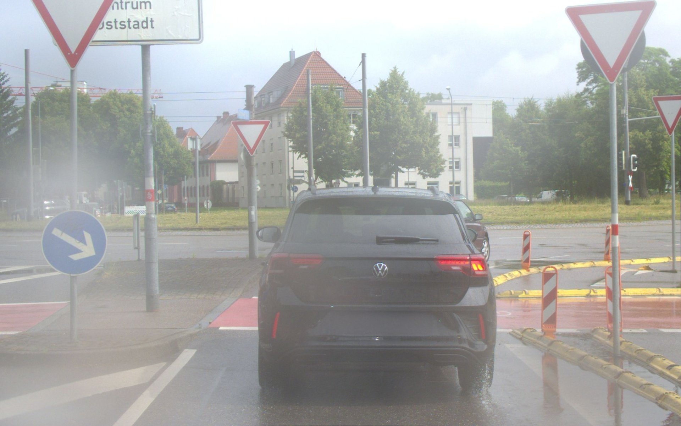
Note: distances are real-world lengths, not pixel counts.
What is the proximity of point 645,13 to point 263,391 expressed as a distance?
5.11m

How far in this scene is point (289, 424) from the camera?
836 centimetres

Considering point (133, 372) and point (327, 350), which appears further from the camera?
point (133, 372)

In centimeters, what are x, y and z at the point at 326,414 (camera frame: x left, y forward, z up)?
(8, 830, -140)

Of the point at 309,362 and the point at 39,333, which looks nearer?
the point at 309,362

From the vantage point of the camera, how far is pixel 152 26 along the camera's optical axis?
1520cm

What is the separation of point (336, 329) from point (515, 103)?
385 centimetres

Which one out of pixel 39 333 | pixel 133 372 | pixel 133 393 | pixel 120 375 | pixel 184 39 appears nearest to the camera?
pixel 133 393

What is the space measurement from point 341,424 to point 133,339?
3.65m

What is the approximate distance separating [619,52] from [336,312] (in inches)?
167

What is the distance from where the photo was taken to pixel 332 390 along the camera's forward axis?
834 centimetres

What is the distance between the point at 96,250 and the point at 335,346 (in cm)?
356

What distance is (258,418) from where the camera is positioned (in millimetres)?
8304

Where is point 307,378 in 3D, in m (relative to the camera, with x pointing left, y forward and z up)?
(0.21, 8.37, -1.16)

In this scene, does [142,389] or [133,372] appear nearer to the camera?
[142,389]

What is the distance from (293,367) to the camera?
8.40 metres

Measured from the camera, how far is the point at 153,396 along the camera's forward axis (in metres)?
8.95

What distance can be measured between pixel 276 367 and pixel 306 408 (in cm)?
35

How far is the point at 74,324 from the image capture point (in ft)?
47.5

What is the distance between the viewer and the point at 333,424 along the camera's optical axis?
817cm

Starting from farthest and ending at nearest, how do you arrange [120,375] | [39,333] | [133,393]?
1. [39,333]
2. [120,375]
3. [133,393]

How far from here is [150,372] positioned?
33.4 ft

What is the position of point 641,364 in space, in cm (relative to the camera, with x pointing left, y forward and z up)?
(-247, 987, -126)
